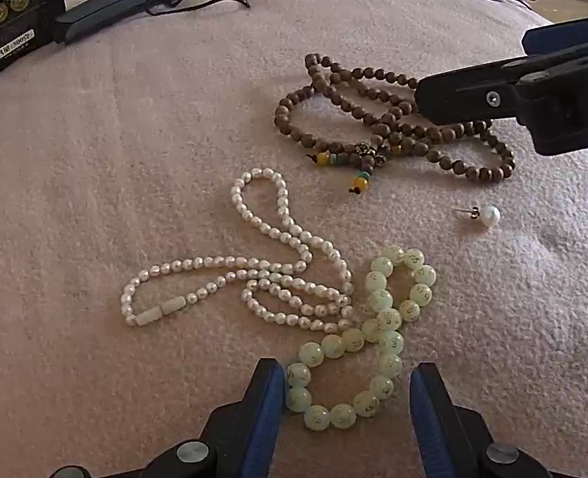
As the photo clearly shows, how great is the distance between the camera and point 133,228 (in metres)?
0.163

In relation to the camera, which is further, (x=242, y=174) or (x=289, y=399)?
(x=242, y=174)

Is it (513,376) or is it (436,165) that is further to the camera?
(436,165)

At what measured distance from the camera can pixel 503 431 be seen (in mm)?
112

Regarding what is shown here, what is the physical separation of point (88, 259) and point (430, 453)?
139 millimetres

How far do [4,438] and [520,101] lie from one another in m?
0.184

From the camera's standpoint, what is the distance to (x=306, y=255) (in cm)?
15.1

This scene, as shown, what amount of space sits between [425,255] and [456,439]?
0.285 feet

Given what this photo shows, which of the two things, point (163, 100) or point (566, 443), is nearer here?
point (566, 443)

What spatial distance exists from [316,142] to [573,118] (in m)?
0.122

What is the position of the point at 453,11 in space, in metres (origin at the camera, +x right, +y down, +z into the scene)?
(0.134, -0.203, 0.314)

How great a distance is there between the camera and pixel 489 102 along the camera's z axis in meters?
0.117

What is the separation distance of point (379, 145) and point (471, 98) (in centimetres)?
6.4

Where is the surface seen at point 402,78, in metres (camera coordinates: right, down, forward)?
(0.059, -0.091, 0.220)

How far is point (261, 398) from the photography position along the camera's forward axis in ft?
0.314

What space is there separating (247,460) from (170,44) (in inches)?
10.60

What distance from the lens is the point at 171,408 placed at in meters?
0.120

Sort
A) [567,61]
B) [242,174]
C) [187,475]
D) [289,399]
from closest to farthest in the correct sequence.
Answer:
1. [187,475]
2. [567,61]
3. [289,399]
4. [242,174]

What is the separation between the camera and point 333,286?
14.5 centimetres

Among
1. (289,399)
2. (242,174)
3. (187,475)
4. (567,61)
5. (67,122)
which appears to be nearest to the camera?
(187,475)

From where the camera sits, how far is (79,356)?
5.09 inches

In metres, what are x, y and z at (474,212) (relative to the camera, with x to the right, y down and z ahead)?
(0.075, -0.012, 0.165)

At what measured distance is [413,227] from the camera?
16.2 cm
